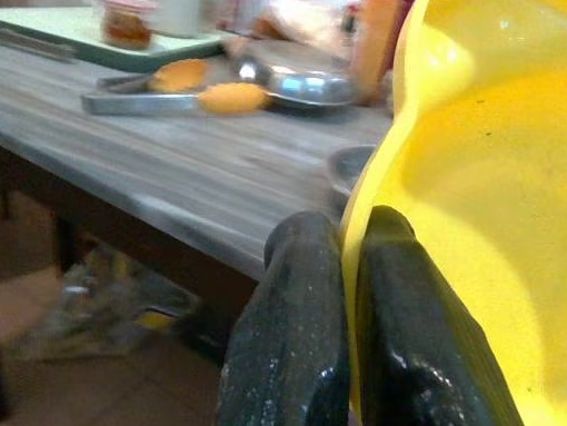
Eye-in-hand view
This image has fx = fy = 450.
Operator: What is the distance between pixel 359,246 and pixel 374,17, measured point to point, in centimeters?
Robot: 57.8 centimeters.
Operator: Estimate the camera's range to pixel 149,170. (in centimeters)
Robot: 33.0 centimeters.
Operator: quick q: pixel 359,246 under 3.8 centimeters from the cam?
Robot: No.
